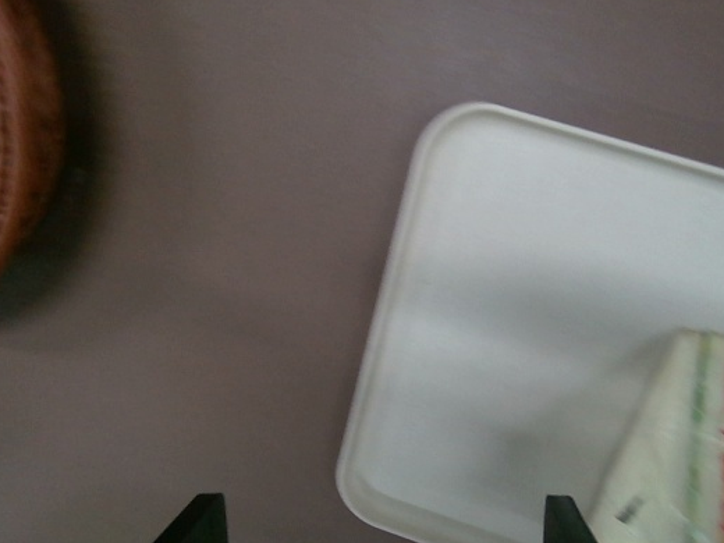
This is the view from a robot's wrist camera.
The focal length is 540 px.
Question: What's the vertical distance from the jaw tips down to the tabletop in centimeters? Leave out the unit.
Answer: 16.8

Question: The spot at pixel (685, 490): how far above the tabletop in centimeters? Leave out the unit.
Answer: 6.8

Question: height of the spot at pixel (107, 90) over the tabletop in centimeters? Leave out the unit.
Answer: 0.0

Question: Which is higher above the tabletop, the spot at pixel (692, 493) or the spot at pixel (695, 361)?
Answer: spot at pixel (692, 493)

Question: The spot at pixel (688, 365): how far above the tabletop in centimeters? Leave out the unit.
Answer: 3.9

